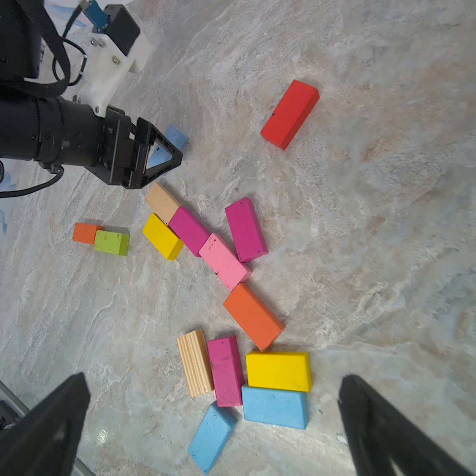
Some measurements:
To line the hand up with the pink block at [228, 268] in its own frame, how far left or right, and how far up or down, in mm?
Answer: It's 9 mm right and 70 mm down.
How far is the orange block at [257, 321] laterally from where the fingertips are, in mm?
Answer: Roughly 37 mm right.
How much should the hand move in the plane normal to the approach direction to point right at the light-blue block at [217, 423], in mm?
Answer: Go 2 mm left and 191 mm down.
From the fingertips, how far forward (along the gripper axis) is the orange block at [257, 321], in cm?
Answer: It's 14.0 cm.
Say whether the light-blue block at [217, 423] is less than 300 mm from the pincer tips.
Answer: Yes.
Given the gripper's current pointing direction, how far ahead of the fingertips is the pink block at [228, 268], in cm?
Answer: 18.4 cm ahead.
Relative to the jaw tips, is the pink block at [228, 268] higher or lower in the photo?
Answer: The pink block at [228, 268] is higher in the photo.
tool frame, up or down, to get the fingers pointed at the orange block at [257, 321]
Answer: Move the gripper down.
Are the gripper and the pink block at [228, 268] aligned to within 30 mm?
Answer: No.
